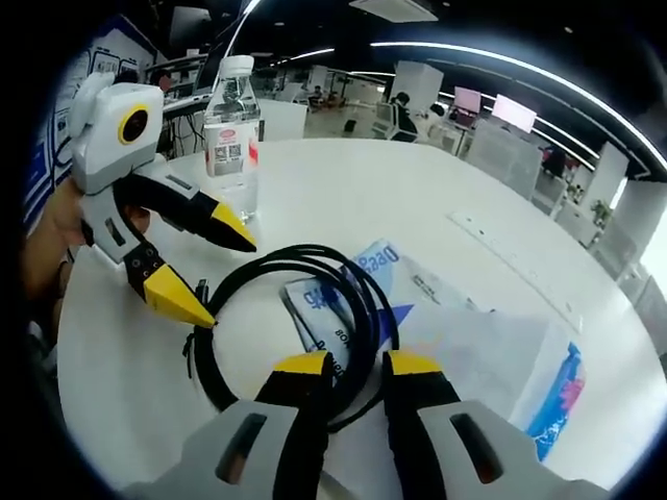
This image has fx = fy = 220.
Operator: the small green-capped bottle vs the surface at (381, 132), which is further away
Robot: Small green-capped bottle not found.
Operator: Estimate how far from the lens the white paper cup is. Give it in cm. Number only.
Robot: Not visible.
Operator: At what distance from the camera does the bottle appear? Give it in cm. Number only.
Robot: 14.3
